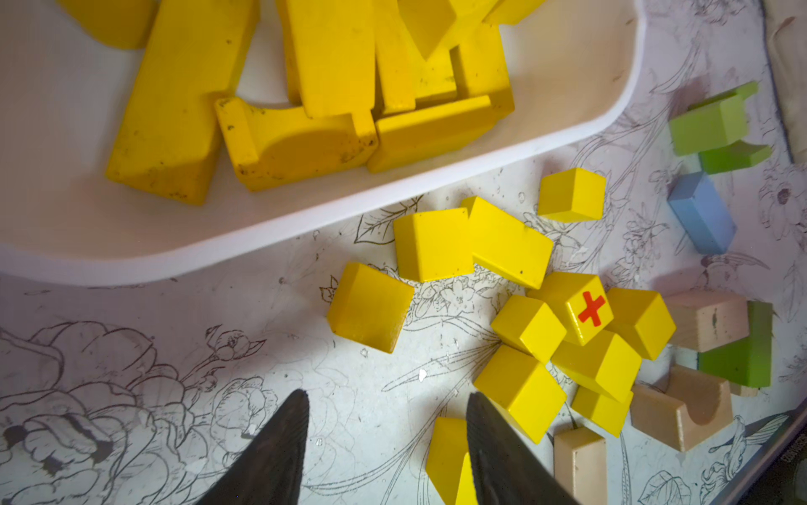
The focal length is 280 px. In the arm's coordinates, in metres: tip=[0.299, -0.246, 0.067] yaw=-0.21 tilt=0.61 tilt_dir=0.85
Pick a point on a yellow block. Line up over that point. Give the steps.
Yellow block: pixel (371, 302)
Where the gripper would land: (354, 356)
Gap right in the image ≈ 0.001 m
Gap up in the image ≈ 0.030 m
Image right, in the arm's axes = (cos(yaw), sin(yaw)) = (cos(-0.21), sin(-0.21)) = (0.978, -0.208)
Image up, in the arm's axes = (-sin(yaw), cos(yaw)) = (0.208, 0.978)
Move = gap right · image right + gap up · image up = 0.001 · (0.978, -0.208) + 0.030 · (0.208, 0.978) = (0.007, 0.029) m
Goal = tip + move = (0.299, -0.246) + (0.007, 0.029) = (0.306, -0.217) m
Distance to move = √(0.007² + 0.029²) = 0.030 m
Lined up already (within 0.02 m)? 0.030 ≥ 0.02, so no
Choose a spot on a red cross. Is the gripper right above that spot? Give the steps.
Red cross: pixel (592, 304)
Where the gripper would land: (354, 356)
Gap right in the image ≈ 0.132 m
Gap up in the image ≈ 0.023 m
Image right, in the arm's axes = (cos(yaw), sin(yaw)) = (cos(-0.21), sin(-0.21)) = (0.978, -0.208)
Image up, in the arm's axes = (-sin(yaw), cos(yaw)) = (0.208, 0.978)
Move = gap right · image right + gap up · image up = 0.132 · (0.978, -0.208) + 0.023 · (0.208, 0.978) = (0.134, -0.005) m
Goal = tip + move = (0.299, -0.246) + (0.134, -0.005) = (0.433, -0.251) m
Distance to move = √(0.134² + (-0.005)²) = 0.134 m
Lined up (within 0.02 m)? 0.134 ≥ 0.02, so no
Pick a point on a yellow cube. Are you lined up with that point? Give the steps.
Yellow cube: pixel (573, 190)
Where the gripper would land: (354, 356)
Gap right in the image ≈ 0.123 m
Gap up in the image ≈ 0.085 m
Image right, in the arm's axes = (cos(yaw), sin(yaw)) = (cos(-0.21), sin(-0.21)) = (0.978, -0.208)
Image up, in the arm's axes = (-sin(yaw), cos(yaw)) = (0.208, 0.978)
Move = gap right · image right + gap up · image up = 0.123 · (0.978, -0.208) + 0.085 · (0.208, 0.978) = (0.138, 0.058) m
Goal = tip + move = (0.299, -0.246) + (0.138, 0.058) = (0.437, -0.188) m
Distance to move = √(0.138² + 0.058²) = 0.150 m
Lined up (within 0.02 m)? 0.150 ≥ 0.02, so no
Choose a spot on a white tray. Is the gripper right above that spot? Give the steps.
White tray: pixel (93, 221)
Where the gripper would land: (354, 356)
Gap right in the image ≈ -0.093 m
Gap up in the image ≈ 0.059 m
Image right, in the arm's axes = (cos(yaw), sin(yaw)) = (cos(-0.21), sin(-0.21)) = (0.978, -0.208)
Image up, in the arm's axes = (-sin(yaw), cos(yaw)) = (0.208, 0.978)
Move = gap right · image right + gap up · image up = -0.093 · (0.978, -0.208) + 0.059 · (0.208, 0.978) = (-0.079, 0.077) m
Goal = tip + move = (0.299, -0.246) + (-0.079, 0.077) = (0.220, -0.169) m
Distance to move = √((-0.079)² + 0.077²) = 0.110 m
Lined up (within 0.02 m)? 0.110 ≥ 0.02, so no
